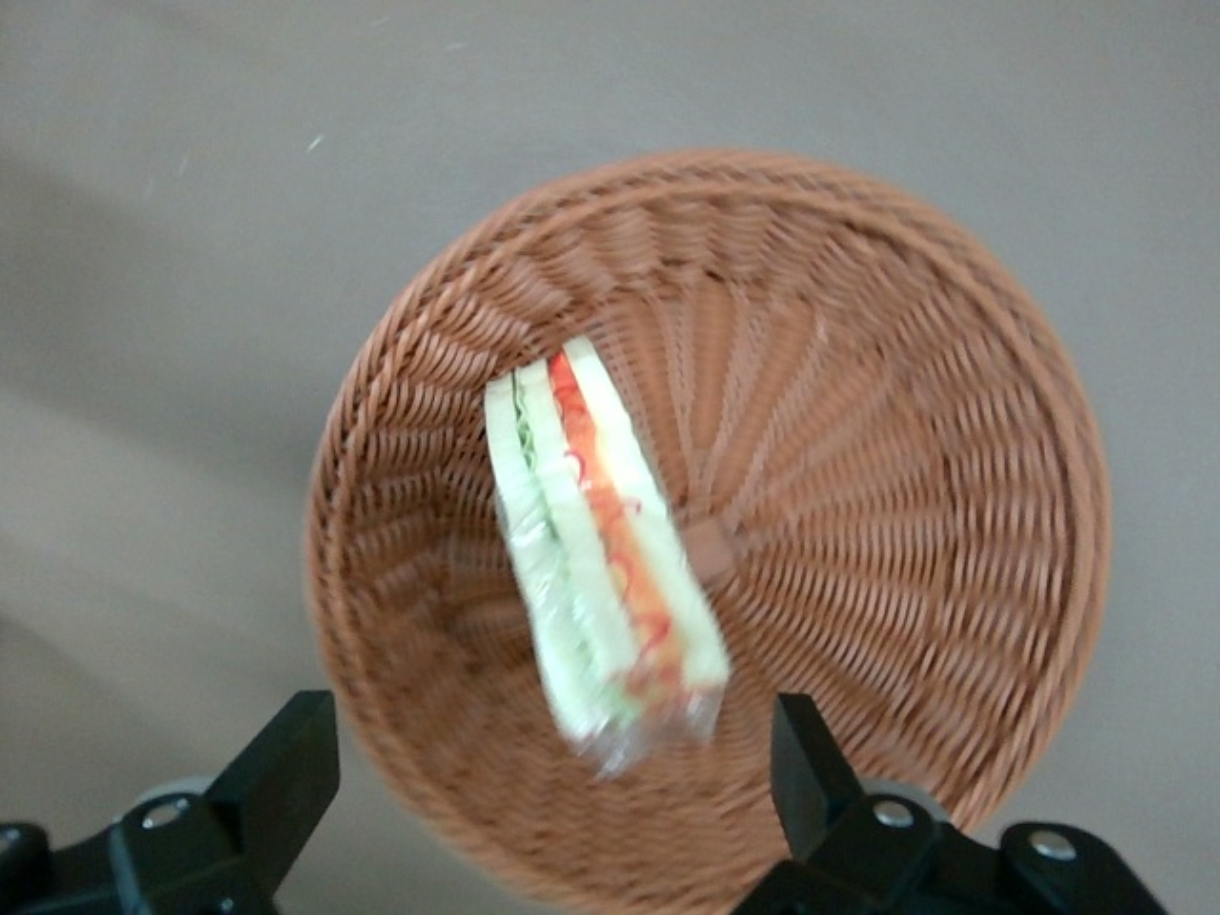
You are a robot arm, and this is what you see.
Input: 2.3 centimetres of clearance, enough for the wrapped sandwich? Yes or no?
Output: No
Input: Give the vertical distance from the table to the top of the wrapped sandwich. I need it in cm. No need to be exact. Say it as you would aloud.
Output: Fourteen centimetres
